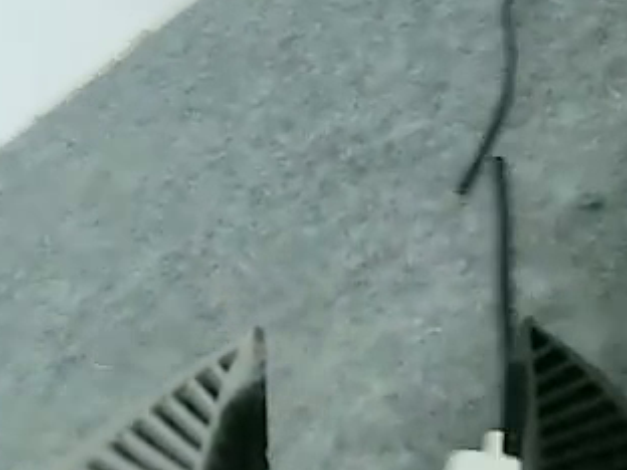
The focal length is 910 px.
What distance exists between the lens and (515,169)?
0.315 m

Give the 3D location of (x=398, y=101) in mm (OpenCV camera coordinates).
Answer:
(34, -53, 358)

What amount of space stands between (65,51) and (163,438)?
403 millimetres

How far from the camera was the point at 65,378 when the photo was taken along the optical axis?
33.1 cm

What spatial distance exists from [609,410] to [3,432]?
10.57 inches

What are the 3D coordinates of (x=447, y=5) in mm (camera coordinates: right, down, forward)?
(58, -99, 385)

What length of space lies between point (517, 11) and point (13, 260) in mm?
232

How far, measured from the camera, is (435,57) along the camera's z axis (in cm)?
36.6

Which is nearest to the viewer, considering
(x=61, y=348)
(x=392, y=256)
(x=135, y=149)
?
(x=392, y=256)

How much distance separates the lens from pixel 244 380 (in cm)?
11.1

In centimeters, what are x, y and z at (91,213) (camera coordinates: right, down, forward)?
(-9.2, -0.9, 38.1)

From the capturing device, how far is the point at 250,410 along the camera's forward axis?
0.368ft

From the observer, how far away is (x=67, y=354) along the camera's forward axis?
337 millimetres

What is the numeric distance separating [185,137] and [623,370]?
21.2 cm

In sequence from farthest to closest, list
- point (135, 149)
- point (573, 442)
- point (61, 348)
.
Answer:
point (135, 149)
point (61, 348)
point (573, 442)

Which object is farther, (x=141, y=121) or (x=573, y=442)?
(x=141, y=121)

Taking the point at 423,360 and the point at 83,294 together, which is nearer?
the point at 423,360

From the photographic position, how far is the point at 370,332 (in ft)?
0.970

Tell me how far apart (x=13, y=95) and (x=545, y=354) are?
1.310ft

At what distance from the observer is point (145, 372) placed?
31.9cm

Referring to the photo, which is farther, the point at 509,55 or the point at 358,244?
the point at 509,55

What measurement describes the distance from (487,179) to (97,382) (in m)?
0.154

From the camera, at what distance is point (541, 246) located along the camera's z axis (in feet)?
0.957
